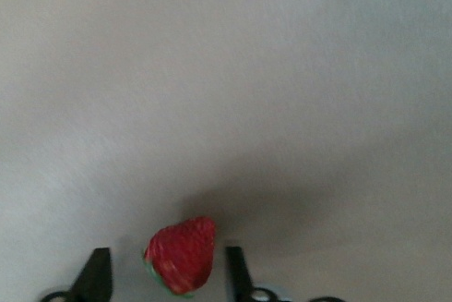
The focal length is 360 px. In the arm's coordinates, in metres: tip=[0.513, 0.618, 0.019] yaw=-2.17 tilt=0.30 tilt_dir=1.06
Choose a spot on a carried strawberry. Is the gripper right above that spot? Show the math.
Carried strawberry: pixel (180, 251)
Spot straight below the gripper: (167, 263)
Gap right in the picture ≈ 0.013 m
Gap up in the picture ≈ 0.016 m
Picture right, in the arm's axes = (cos(yaw), sin(yaw)) = (cos(-2.17), sin(-2.17)) = (-0.564, -0.826)
Picture up, in the arm's axes = (-sin(yaw), cos(yaw)) = (0.826, -0.564)
Move = gap right · picture right + gap up · picture up = 0.013 · (-0.564, -0.826) + 0.016 · (0.826, -0.564) = (0.006, -0.020) m
Target = tip + move = (0.513, 0.618) + (0.006, -0.020) = (0.519, 0.598) m
Distance to move = √(0.006² + (-0.020)²) = 0.021 m
Lined up (within 0.02 m)? 0.021 ≥ 0.02, so no
